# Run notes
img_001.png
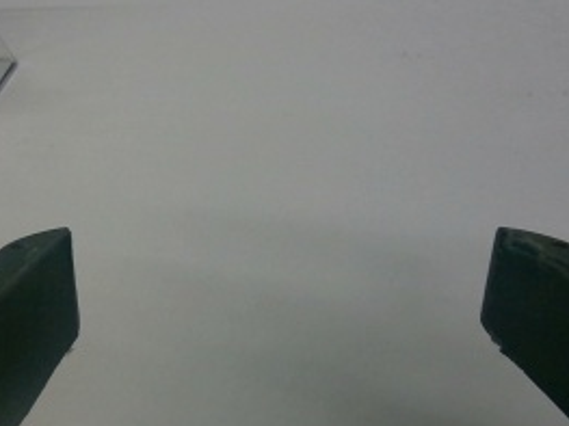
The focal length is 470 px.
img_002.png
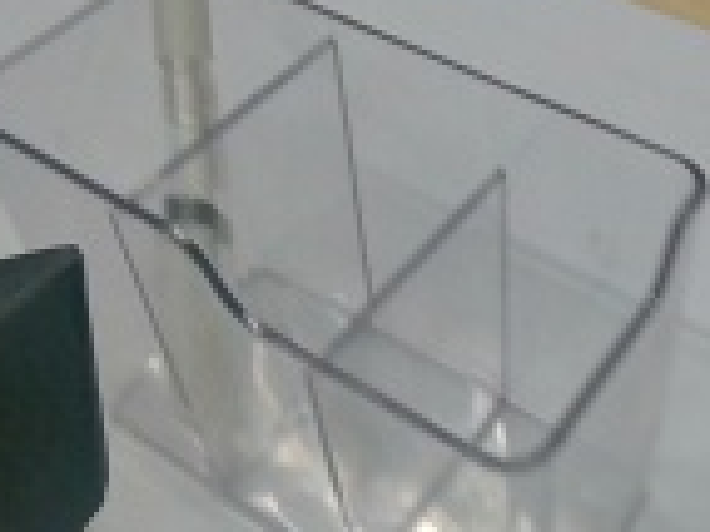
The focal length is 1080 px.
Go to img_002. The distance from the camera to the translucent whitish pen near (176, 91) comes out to 238 mm.
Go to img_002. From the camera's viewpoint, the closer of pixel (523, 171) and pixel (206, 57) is pixel (523, 171).
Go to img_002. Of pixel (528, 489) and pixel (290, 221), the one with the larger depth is pixel (290, 221).
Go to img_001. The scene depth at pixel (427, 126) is 190 mm.
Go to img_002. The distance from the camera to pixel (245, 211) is 229 mm.
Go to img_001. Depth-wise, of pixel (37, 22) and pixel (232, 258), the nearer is pixel (232, 258).
